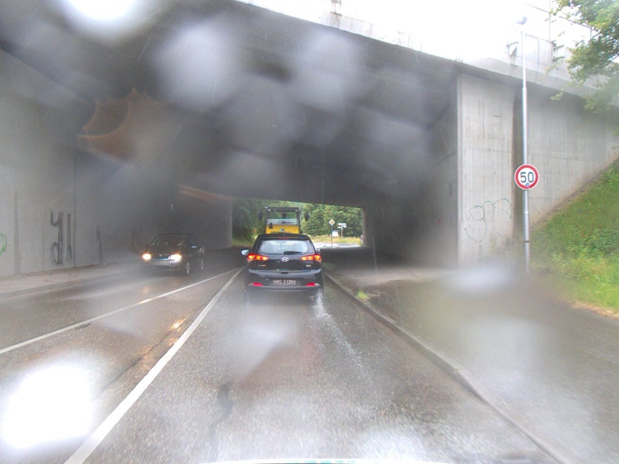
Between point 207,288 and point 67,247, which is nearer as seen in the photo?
point 207,288

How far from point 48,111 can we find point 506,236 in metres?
16.5

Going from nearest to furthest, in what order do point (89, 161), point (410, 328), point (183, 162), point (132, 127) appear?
point (410, 328), point (89, 161), point (132, 127), point (183, 162)

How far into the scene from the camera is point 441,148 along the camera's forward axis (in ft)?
81.2

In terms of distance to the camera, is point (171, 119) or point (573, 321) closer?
point (573, 321)

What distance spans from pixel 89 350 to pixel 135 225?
2342cm

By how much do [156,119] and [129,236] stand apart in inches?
218

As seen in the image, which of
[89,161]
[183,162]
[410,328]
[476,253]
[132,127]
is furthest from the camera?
[183,162]

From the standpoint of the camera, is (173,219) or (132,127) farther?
(173,219)

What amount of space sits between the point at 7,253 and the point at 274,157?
27117 millimetres

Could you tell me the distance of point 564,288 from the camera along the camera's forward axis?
1293 cm

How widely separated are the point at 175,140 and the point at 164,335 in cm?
2858

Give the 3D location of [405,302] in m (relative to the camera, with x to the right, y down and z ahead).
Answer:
(1.91, 1.33, 12.45)

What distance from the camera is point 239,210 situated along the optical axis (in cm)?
7442

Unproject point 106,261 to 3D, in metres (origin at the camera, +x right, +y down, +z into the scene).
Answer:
(-8.71, 1.21, 26.63)

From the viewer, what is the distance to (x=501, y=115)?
22.5 m

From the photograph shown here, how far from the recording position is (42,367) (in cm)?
693

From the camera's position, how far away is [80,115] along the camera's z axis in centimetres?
2392

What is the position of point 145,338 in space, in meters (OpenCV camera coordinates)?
(-2.34, 1.45, 8.89)

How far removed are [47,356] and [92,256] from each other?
18.5 meters

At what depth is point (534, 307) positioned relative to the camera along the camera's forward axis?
11369 mm

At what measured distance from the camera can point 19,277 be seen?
59.1 feet

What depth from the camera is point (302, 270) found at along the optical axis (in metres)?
12.7
